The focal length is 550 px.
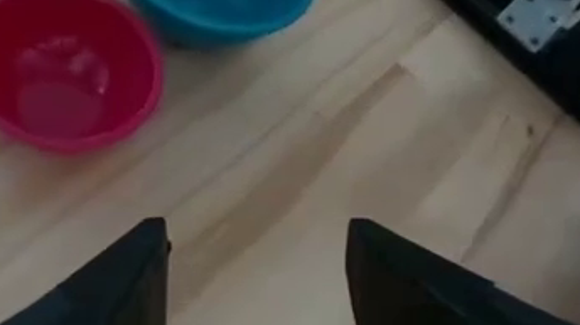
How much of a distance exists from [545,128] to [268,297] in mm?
333

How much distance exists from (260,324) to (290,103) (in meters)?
0.171

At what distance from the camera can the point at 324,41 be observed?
18.50 inches

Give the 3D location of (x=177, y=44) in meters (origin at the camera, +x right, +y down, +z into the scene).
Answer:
(-0.085, -0.089, 0.403)

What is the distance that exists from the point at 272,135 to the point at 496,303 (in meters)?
0.328

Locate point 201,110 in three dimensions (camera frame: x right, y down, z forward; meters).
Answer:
(-0.064, -0.037, 0.383)

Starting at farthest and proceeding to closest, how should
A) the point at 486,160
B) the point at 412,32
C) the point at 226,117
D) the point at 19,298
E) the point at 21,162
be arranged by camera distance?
1. the point at 412,32
2. the point at 486,160
3. the point at 226,117
4. the point at 21,162
5. the point at 19,298

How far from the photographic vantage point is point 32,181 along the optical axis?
309 millimetres

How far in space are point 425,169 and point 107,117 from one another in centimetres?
25.0

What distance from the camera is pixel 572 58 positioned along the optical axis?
20.93 inches

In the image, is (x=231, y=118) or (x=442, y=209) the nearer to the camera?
(x=231, y=118)

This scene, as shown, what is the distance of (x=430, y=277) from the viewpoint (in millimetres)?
83

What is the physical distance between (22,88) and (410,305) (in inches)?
12.16

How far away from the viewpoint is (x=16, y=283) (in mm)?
280

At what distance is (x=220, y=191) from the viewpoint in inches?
14.14

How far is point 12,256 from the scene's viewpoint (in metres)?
0.285

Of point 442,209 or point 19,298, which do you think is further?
point 442,209

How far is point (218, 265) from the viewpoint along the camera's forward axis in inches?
13.18

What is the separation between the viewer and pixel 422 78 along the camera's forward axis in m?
0.497

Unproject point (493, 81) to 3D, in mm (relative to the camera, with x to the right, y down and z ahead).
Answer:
(187, -76, 536)

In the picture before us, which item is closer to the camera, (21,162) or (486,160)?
(21,162)

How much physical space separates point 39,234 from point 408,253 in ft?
0.860

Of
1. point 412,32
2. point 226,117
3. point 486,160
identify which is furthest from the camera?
point 412,32
